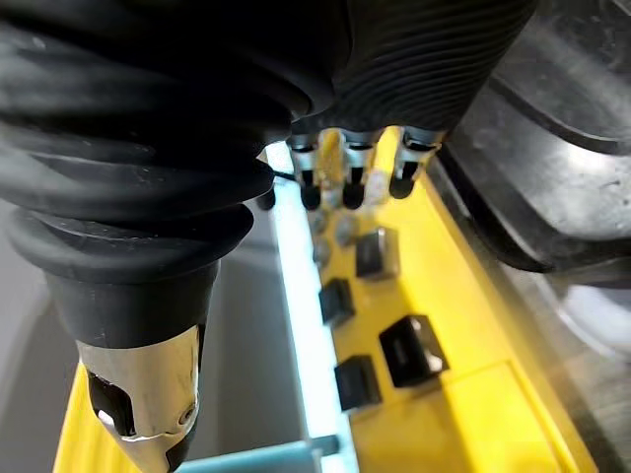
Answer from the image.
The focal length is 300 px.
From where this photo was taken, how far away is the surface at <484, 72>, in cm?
8.3 centimetres
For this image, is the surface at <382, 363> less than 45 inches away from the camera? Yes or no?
yes
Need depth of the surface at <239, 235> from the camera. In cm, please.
7.2 centimetres
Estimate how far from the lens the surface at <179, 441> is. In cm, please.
10.0 centimetres
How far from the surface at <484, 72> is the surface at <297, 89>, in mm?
59 millimetres
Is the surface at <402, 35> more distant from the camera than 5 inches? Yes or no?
no
